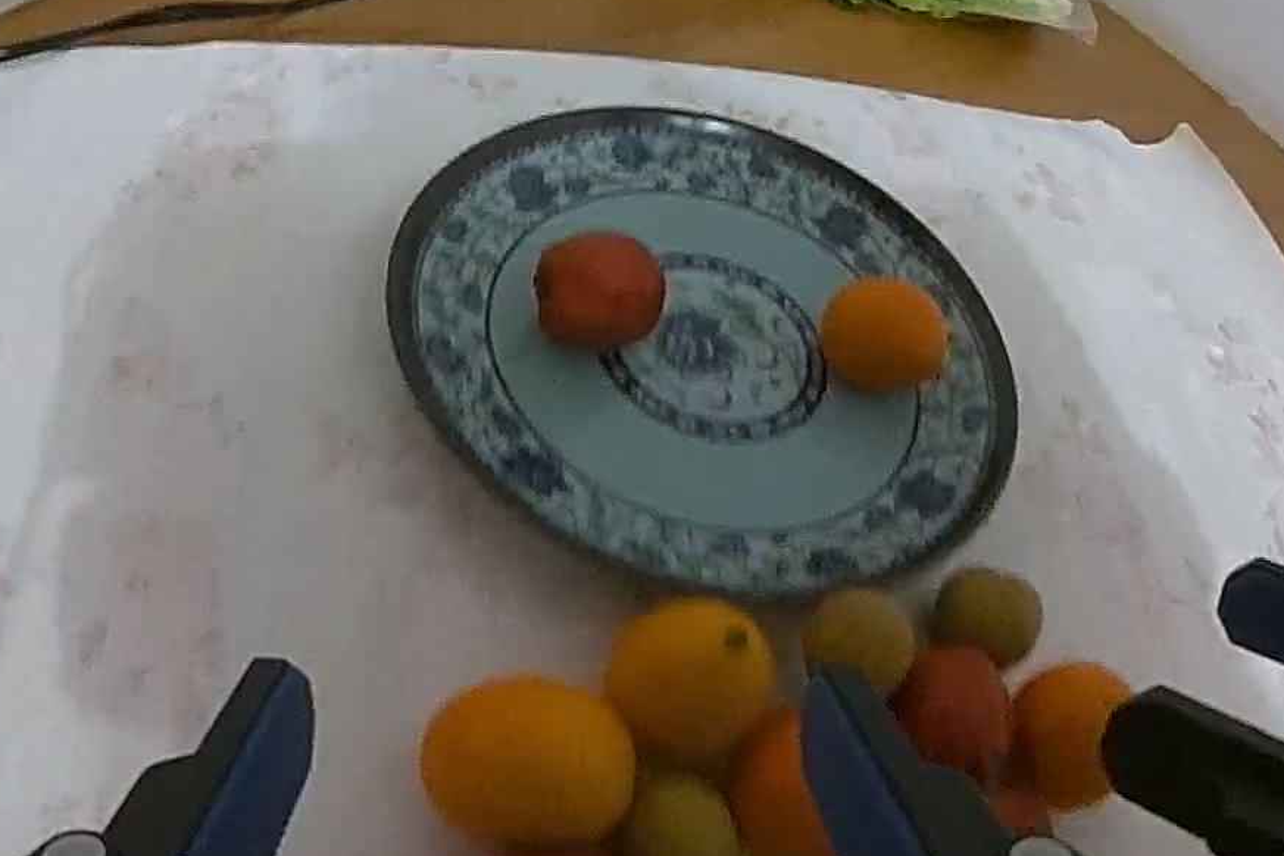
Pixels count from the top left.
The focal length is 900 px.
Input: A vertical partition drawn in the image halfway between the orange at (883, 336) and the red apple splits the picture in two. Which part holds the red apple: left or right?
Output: left
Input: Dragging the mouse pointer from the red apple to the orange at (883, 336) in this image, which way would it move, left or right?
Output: right
